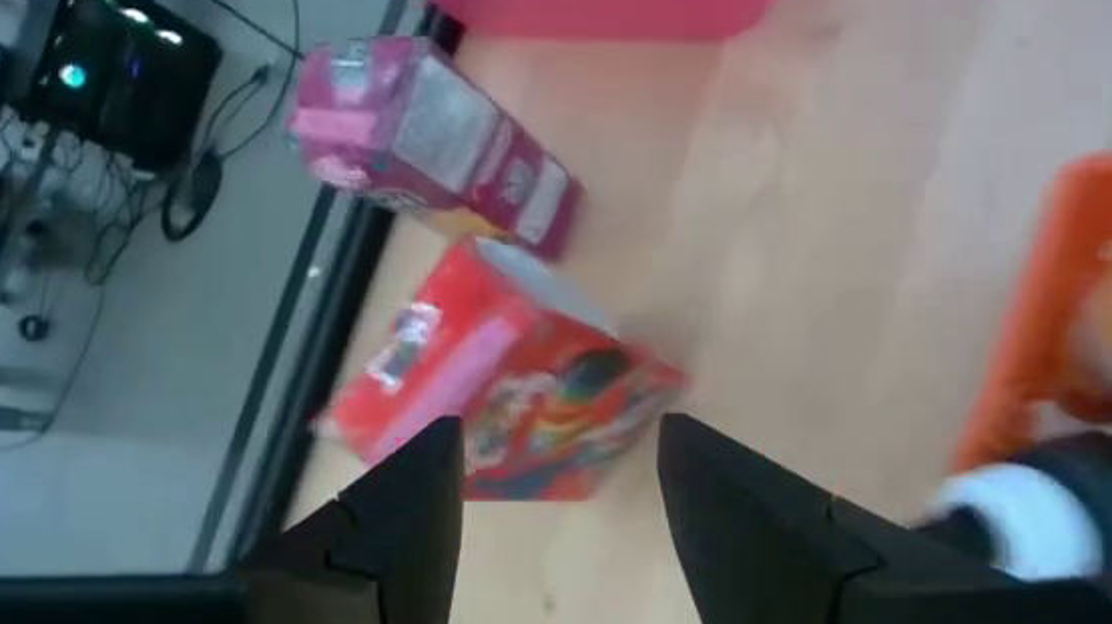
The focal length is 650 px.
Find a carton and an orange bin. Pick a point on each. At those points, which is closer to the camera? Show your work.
Carton: pixel (404, 135), depth ≈ 22.1 cm
Orange bin: pixel (1086, 227), depth ≈ 16.8 cm
Depths: 16.8 < 22.1
Closer to the camera: orange bin
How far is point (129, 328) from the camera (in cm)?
213.6
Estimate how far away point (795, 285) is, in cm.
25.1
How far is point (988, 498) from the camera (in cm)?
14.6
